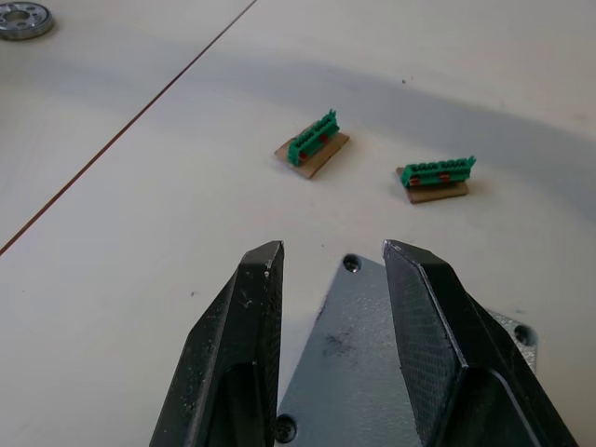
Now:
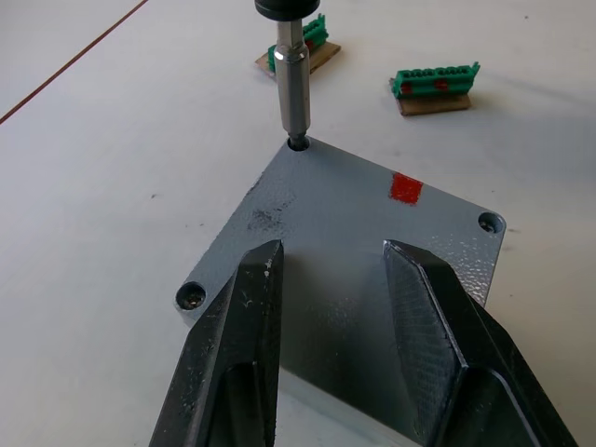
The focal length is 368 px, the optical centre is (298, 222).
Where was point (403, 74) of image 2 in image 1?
[411, 167]
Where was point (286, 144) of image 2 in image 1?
[343, 263]
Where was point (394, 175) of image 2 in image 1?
hidden
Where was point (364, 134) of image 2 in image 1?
[380, 222]
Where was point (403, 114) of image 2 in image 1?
[412, 201]
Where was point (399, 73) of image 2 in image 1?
[408, 166]
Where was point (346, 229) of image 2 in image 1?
hidden
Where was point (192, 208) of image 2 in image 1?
hidden
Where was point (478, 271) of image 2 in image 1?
hidden
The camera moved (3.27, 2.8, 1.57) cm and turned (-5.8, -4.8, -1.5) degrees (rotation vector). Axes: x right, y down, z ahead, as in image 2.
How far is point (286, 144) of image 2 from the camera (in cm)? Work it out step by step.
Same point in image 1: (343, 263)
Lens distortion: small
With the camera's turn undone = (343, 263) rotated by (5.8, 4.8, 1.5) degrees = (374, 227)
Disparity in x = 374 - 286 = 88 px
Pixels from centre = 374 - 298 = 76 px
Depth = (focal length * move right - pixels from centre * move ahead) / disparity = (368 * 3.27 - 76 * 1.57) / 88 = (1203.36 - 119.32) / 88 = 1084.04 / 88 = 12.3 cm
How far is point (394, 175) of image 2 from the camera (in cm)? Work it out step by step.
Same point in image 1: hidden, so can't triangulate
Depth by eye: about 12.0 cm
